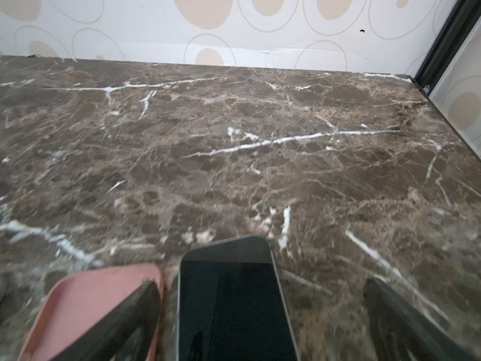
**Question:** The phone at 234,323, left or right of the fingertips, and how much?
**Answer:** Left 1.9 cm.

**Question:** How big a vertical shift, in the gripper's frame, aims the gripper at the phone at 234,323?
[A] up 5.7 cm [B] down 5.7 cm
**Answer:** B

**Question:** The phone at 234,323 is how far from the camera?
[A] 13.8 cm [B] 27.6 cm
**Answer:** A

